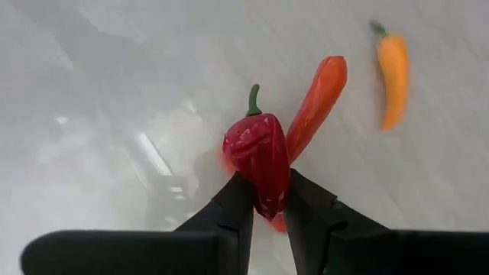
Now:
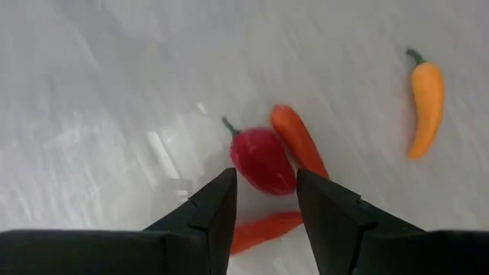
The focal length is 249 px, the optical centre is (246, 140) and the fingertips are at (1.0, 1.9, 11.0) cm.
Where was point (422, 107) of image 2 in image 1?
[390, 79]
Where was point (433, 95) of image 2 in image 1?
[398, 67]
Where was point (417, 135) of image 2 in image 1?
[387, 107]
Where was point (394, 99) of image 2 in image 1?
[364, 76]
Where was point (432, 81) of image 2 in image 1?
[395, 53]
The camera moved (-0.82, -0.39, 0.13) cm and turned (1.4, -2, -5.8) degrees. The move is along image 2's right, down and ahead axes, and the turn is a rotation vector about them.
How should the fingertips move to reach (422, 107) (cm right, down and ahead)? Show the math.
Match in image 1: (390, 79)
Lens distortion: small, but there's too little parallax to triangulate reliably
Estimated depth ≈ 13.1 cm
Right of the camera = (x - centre x) · depth / focal length = (422 - 246) · 13.1 / 249 = 9.3 cm
Down from the camera = (y - centre y) · depth / focal length = (107 - 140) · 13.1 / 249 = -1.7 cm
From the fingertips = (right, down, depth) - fingertips = (9.3, -1.7, 13.1) - (1.0, 1.9, 11.0) = (8.3, -3.6, 2.1) cm
Is that point where the fingertips would close? no
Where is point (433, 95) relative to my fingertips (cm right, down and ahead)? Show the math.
Match in image 1: (398, 67)
Lens distortion: small
Corrected for the turn = (398, 67) rotated by (-1.4, 2, 5.8) degrees = (416, 88)
Shift in x = 416 - 433 = -17 px
Pixels from centre = 416 - 246 = 170 px
Depth = (focal length · move right - pixels from centre · move ahead) / shift = (249 · (-0.82) - 170 · 0.13) / (-17) = (-204.18 - 22.1) / (-17) = -226.28 / (-17) = 13.3 cm
Right of the camera ≈ 10.2 cm
Down from the camera ≈ -2.4 cm
From the fingertips = (right, down, depth) - fingertips = (10.2, -2.4, 13.3) - (1.0, 1.9, 11.0) = (9.2, -4.3, 2.3) cm
Is that point where the fingertips would close? no
